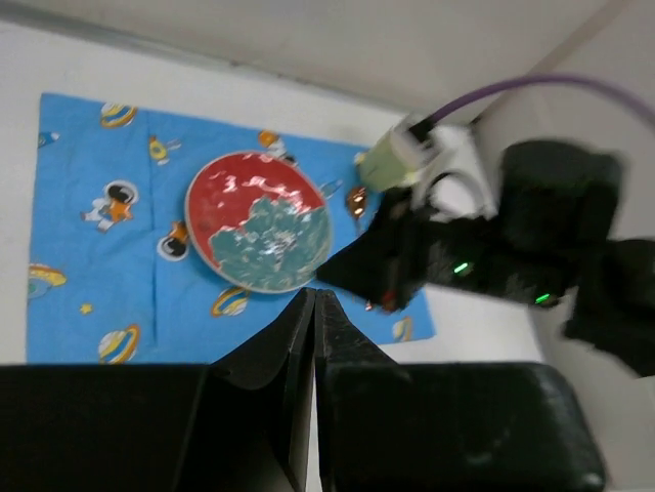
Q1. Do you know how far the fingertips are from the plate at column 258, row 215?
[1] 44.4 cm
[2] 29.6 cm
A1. 1

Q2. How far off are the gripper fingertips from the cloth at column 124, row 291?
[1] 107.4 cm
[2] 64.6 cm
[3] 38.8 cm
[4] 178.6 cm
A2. 3

